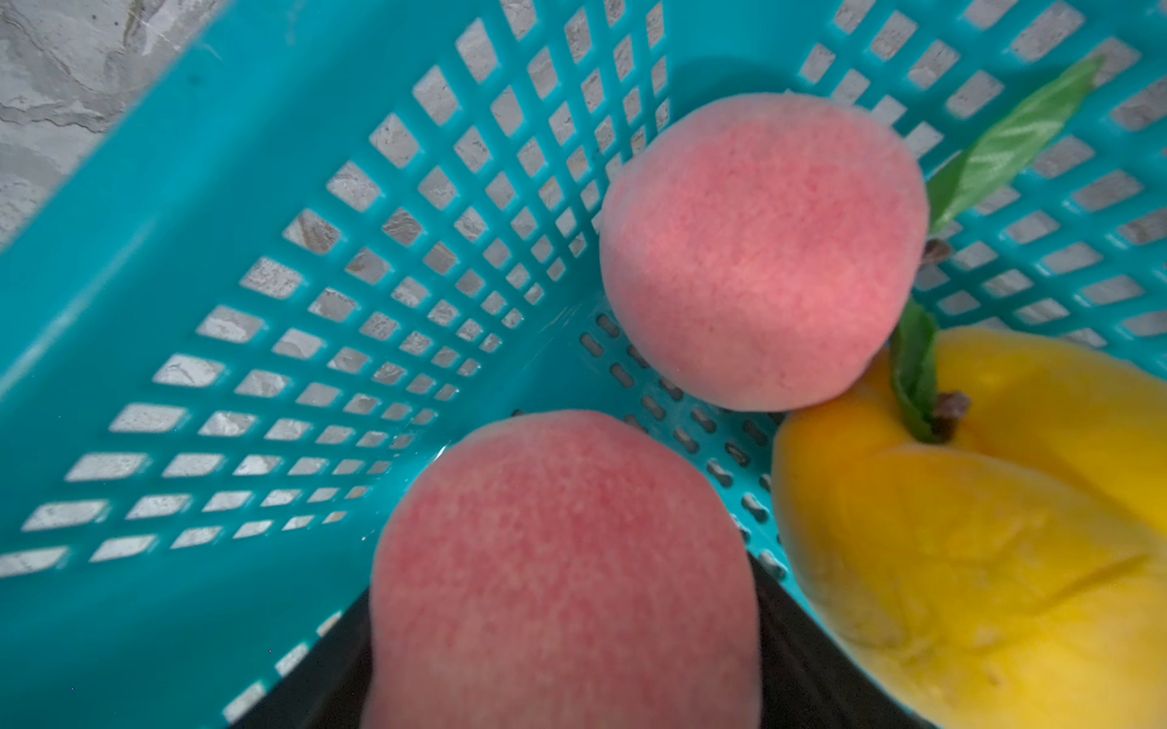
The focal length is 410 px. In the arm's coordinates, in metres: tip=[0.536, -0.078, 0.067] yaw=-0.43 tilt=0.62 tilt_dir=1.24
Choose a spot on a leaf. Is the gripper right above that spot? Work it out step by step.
Leaf: pixel (1006, 147)
Where the gripper would land: (575, 575)
Error right in the picture ≈ 0.090 m
Error up in the picture ≈ 0.084 m
Picture right, in the arm's axes = (cos(yaw), sin(yaw)) = (cos(-0.43), sin(-0.43)) = (0.909, -0.417)
Picture up, in the arm's axes = (-sin(yaw), cos(yaw)) = (0.417, 0.909)
Move = error right * picture right + error up * picture up = 0.090 * (0.909, -0.417) + 0.084 * (0.417, 0.909) = (0.117, 0.039) m
Target = tip + move = (0.536, -0.078) + (0.117, 0.039) = (0.653, -0.039) m
Distance to move = sqrt(0.117^2 + 0.039^2) = 0.123 m
Lined up (within 0.02 m)? 0.123 >= 0.02, so no
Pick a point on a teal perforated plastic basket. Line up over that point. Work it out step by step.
Teal perforated plastic basket: pixel (301, 284)
Where the gripper would land: (575, 575)
Error right in the picture ≈ -0.047 m
Error up in the picture ≈ 0.058 m
Picture right, in the arm's axes = (cos(yaw), sin(yaw)) = (cos(-0.43), sin(-0.43)) = (0.909, -0.417)
Picture up, in the arm's axes = (-sin(yaw), cos(yaw)) = (0.417, 0.909)
Move = error right * picture right + error up * picture up = -0.047 * (0.909, -0.417) + 0.058 * (0.417, 0.909) = (-0.019, 0.072) m
Target = tip + move = (0.536, -0.078) + (-0.019, 0.072) = (0.517, -0.006) m
Distance to move = sqrt((-0.019)^2 + 0.072^2) = 0.074 m
Lined up already (within 0.02 m)? 0.074 >= 0.02, so no
